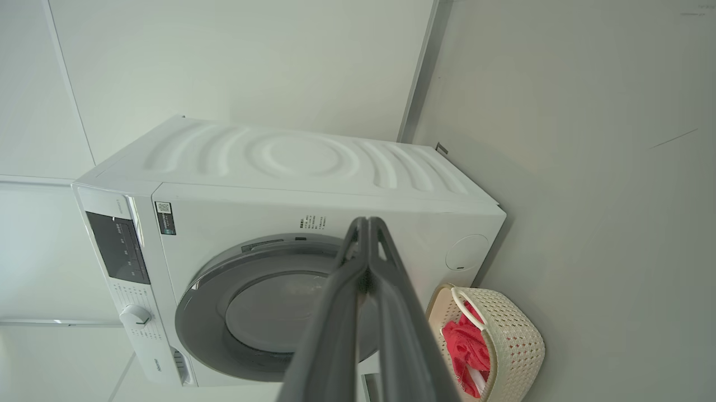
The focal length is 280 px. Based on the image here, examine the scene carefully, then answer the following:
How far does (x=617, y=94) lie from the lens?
374mm

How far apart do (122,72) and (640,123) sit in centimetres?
117.7

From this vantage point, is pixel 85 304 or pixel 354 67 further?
pixel 85 304

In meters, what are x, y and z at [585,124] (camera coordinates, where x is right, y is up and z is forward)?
(0.361, 0.157, 0.425)

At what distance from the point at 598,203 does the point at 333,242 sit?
1.411ft

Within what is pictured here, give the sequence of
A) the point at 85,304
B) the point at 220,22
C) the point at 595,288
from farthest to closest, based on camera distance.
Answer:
the point at 85,304
the point at 220,22
the point at 595,288

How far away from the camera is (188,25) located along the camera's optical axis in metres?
0.73

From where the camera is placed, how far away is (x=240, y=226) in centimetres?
47.4

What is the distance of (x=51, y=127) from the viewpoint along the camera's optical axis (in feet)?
2.63

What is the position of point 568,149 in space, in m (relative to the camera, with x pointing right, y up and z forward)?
(0.355, 0.123, 0.455)

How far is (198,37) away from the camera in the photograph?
2.460 feet

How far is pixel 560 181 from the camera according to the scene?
1.554ft

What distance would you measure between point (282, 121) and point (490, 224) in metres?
0.71

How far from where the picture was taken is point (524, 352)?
0.45 meters

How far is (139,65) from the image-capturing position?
30.13 inches

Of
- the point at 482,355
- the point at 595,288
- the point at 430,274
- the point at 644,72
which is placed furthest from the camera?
the point at 430,274

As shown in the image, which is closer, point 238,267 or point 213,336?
point 238,267

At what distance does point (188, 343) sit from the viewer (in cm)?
55.4

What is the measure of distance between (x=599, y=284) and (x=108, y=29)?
1.25 m

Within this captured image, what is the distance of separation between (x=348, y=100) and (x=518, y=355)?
2.692ft

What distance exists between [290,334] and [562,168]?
65.7 cm

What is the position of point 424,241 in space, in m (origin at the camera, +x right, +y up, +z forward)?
(0.128, -0.036, 0.530)

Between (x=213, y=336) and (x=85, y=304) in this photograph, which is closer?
(x=213, y=336)
